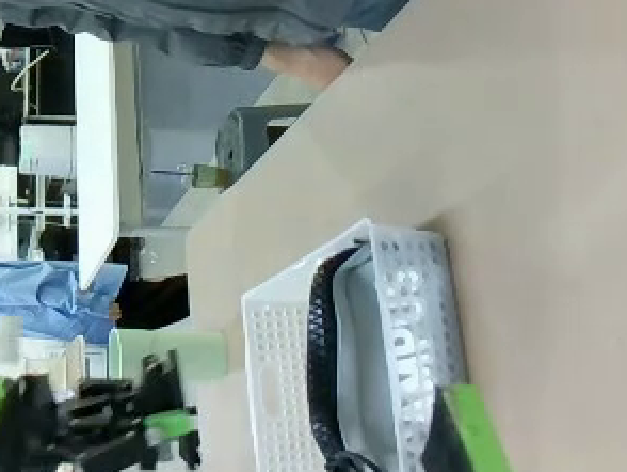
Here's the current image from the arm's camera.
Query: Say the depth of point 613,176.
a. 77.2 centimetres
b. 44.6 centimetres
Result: b. 44.6 centimetres
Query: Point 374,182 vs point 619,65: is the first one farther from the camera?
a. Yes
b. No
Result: a. Yes
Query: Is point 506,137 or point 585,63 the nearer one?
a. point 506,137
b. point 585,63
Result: b. point 585,63
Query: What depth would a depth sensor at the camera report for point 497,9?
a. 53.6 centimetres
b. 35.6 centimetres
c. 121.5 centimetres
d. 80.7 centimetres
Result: a. 53.6 centimetres
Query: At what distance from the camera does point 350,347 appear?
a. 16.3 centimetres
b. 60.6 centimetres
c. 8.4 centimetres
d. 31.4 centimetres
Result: b. 60.6 centimetres
